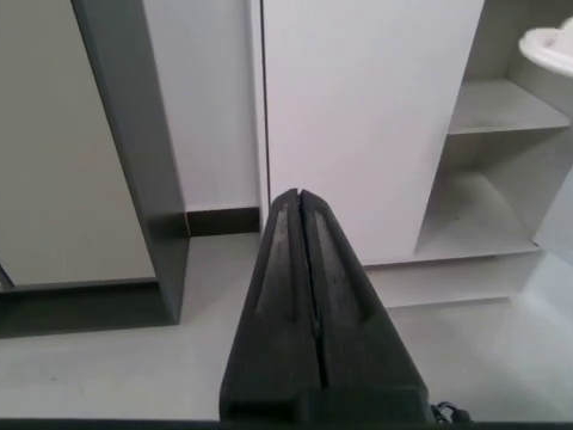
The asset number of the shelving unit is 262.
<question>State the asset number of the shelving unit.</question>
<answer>The shelving unit's asset number is 262.</answer>
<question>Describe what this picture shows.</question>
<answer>A dark two-fingered gripper points towards pale cabinets, with open shelves to the right and a light floor below.</answer>
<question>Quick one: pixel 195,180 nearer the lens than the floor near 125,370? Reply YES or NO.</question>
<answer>NO</answer>
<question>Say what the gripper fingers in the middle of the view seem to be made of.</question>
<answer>Probably plastic</answer>
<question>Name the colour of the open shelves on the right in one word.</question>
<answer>White</answer>
